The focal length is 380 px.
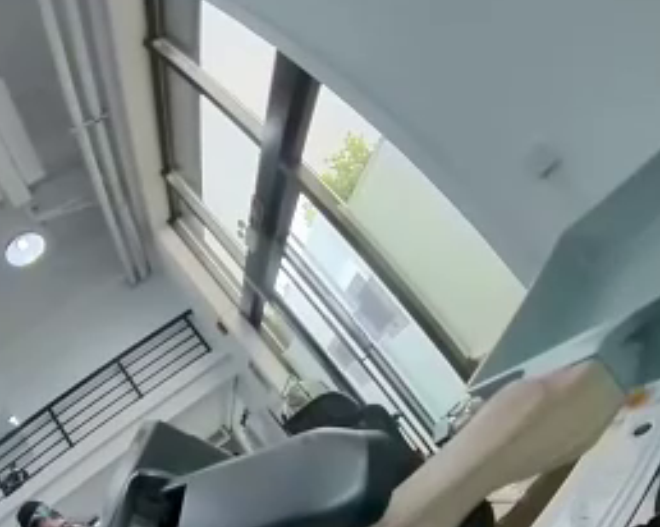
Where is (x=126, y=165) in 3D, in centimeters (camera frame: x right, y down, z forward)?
(-232.7, -128.1, 441.9)

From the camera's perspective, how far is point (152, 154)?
439.2cm

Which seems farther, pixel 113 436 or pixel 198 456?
pixel 113 436

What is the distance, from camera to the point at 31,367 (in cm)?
494.8

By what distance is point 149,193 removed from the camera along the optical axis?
477.5cm

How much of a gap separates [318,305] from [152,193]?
2.913m

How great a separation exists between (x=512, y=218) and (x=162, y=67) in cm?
352.3

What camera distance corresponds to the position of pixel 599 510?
255 mm

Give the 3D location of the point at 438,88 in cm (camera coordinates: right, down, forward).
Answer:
(38.0, -63.1, 141.4)

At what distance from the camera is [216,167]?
3.702 metres

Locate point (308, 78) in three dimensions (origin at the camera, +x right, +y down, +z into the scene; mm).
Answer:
(-107, -1060, 2273)

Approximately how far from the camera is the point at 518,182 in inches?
52.66

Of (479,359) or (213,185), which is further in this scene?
(213,185)

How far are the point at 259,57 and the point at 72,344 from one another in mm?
5150

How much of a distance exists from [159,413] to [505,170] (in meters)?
5.308

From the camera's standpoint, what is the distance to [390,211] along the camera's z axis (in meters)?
2.284

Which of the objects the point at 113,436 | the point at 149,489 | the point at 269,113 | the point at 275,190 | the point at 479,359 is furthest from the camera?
the point at 113,436

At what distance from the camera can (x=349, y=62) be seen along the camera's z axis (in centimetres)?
164.7

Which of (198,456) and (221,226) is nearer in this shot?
(198,456)

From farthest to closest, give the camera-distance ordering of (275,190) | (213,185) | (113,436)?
(113,436) > (213,185) > (275,190)

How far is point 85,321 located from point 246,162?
13.980ft

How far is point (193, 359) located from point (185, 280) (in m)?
1.289

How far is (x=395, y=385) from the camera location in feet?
9.585
